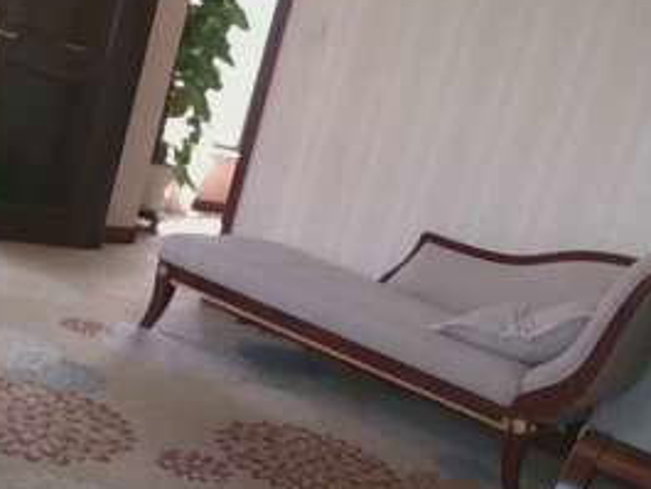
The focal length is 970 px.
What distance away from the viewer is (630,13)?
3508mm

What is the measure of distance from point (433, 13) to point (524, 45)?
0.398 meters

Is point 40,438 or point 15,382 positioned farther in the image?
point 15,382

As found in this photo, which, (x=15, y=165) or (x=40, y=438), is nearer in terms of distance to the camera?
(x=40, y=438)

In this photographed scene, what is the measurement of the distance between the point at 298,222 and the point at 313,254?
0.499 feet

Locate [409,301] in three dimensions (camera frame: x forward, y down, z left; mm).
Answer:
(3524, 209, -301)

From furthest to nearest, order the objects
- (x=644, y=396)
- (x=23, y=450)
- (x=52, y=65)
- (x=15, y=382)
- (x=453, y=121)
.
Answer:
1. (x=52, y=65)
2. (x=453, y=121)
3. (x=644, y=396)
4. (x=15, y=382)
5. (x=23, y=450)

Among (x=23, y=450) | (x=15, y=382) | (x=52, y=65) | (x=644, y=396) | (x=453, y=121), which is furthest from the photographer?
(x=52, y=65)

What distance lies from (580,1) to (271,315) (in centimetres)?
159.6

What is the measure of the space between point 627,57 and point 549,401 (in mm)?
1365

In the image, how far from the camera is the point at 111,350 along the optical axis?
320.9cm

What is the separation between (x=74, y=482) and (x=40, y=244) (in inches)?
98.25

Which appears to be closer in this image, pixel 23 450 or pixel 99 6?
pixel 23 450

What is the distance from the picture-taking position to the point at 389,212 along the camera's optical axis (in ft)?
12.883

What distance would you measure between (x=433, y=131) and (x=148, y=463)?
196.2cm

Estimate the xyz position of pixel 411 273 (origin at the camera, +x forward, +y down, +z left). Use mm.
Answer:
(3770, 119, -331)

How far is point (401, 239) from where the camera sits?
390.0cm

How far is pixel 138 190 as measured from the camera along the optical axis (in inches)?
197.02

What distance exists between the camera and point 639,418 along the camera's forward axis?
3369mm

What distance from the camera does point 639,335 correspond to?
9.646 ft

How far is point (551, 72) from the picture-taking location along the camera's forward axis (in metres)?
3.635

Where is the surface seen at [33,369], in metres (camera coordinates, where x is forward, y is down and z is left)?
(2.799, 0.367, 0.852)

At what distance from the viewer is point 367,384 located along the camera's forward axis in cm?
372.1
